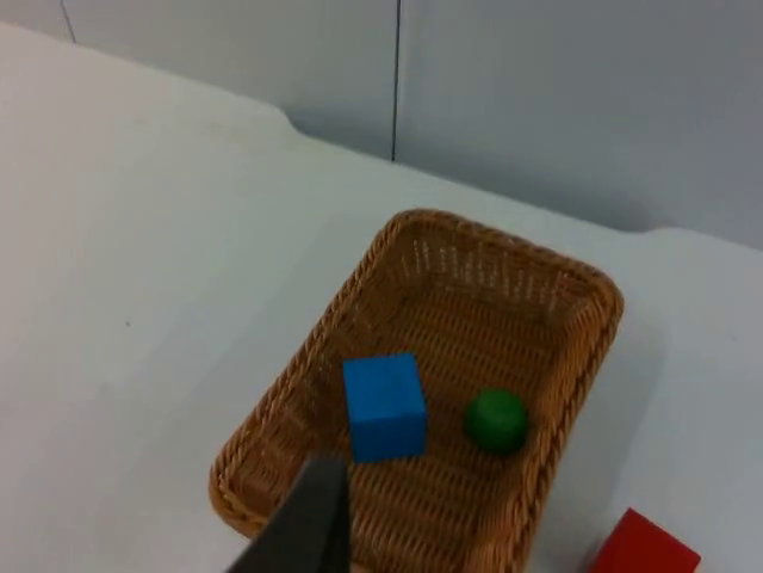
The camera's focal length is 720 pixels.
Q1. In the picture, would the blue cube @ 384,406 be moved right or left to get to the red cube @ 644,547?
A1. right

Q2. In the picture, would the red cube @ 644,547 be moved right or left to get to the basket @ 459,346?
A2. left

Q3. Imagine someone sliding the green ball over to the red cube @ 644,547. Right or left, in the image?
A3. right

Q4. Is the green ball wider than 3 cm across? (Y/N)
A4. Y

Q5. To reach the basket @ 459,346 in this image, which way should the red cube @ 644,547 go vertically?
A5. up

